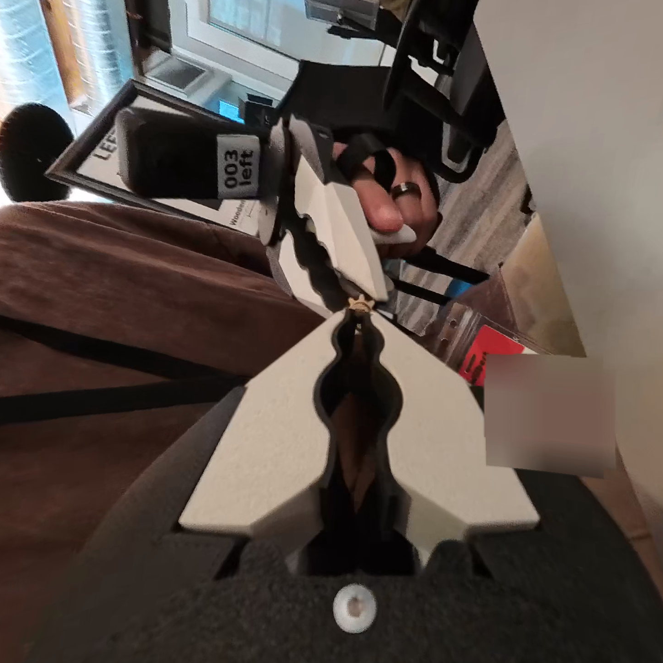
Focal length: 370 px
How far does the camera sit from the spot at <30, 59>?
101.4 inches.

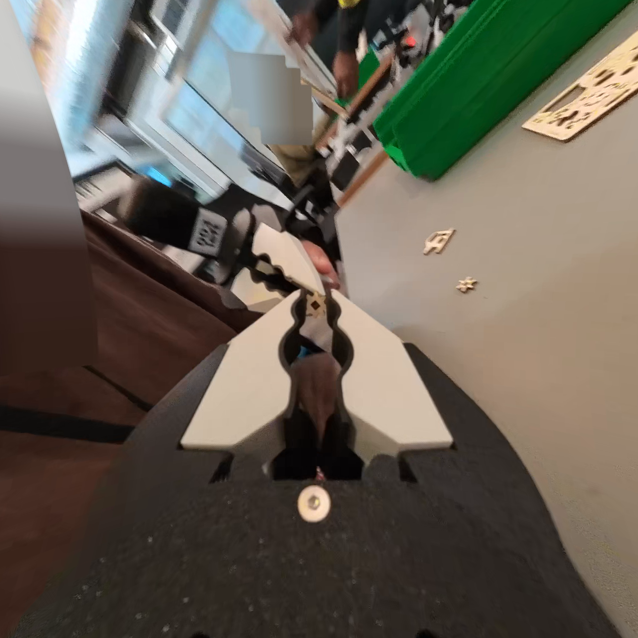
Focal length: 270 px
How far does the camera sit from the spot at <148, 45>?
142.5 inches.

